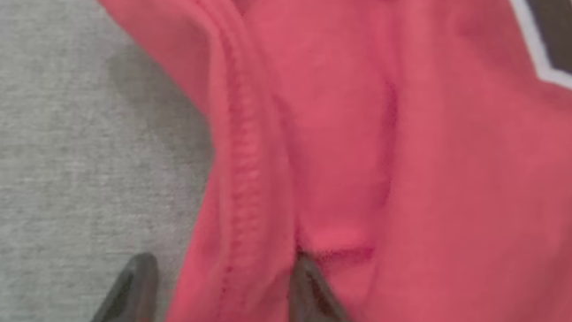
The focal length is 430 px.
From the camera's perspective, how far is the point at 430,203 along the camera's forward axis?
0.100 metres

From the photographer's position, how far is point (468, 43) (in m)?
0.122

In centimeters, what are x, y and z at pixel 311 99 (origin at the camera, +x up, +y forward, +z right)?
(1.5, 11.5, 0.6)

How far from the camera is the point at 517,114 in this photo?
117 millimetres

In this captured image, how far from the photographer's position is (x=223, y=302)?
8.4 centimetres

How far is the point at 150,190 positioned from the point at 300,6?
0.062 metres

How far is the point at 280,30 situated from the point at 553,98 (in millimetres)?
71

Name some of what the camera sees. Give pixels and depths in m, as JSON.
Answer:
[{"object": "stitched red hem", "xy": [238, 185], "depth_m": 0.091}]

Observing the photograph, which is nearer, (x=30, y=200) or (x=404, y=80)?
(x=30, y=200)

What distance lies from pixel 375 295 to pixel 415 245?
0.045 ft

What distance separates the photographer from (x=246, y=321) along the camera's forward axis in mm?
86

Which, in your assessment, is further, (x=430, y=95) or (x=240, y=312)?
(x=430, y=95)

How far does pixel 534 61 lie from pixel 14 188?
0.439 ft

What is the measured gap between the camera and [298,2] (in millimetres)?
122

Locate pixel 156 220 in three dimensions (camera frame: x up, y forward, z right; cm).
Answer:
(-1.4, 10.1, -3.1)

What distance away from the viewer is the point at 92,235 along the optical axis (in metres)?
0.095

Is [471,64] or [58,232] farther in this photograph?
[471,64]

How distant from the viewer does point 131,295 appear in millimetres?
82
